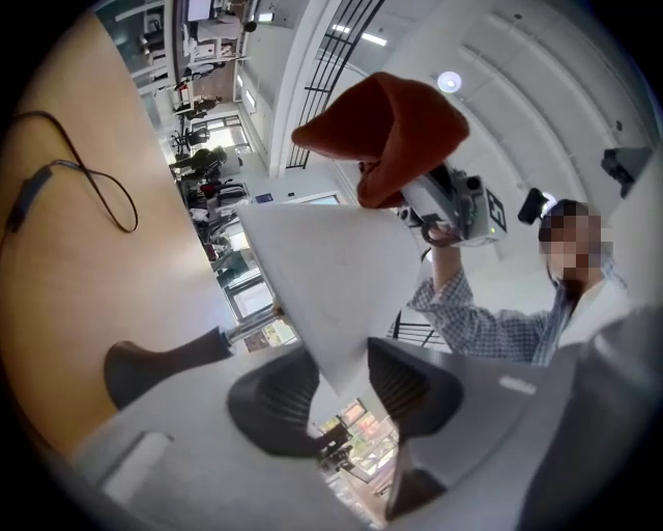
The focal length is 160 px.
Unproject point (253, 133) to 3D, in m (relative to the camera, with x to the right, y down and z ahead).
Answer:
(-2.547, -4.002, 3.561)

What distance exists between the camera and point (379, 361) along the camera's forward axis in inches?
3.64

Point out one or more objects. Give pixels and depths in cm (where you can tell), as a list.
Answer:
- white shade (321,279): 10.0 cm
- cloth (390,129)

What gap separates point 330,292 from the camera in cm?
10.1

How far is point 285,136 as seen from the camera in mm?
2947

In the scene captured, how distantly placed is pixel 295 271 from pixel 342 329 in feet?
0.160

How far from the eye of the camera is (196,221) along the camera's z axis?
263.6cm

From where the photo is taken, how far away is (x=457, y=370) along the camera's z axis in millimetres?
49

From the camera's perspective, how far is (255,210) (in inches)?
3.79

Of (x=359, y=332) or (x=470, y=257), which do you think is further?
(x=470, y=257)

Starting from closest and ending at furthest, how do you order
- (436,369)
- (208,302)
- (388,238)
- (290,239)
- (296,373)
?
(436,369), (296,373), (290,239), (388,238), (208,302)

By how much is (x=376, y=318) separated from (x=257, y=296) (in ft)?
13.057

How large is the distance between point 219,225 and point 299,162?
3002 millimetres

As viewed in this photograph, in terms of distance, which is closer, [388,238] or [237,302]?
[388,238]

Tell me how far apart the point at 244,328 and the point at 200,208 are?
153.37 inches

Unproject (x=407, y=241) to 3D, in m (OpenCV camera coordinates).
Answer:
(0.077, -0.025, 0.159)

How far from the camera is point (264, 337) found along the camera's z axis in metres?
2.970

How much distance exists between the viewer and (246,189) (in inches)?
138.28
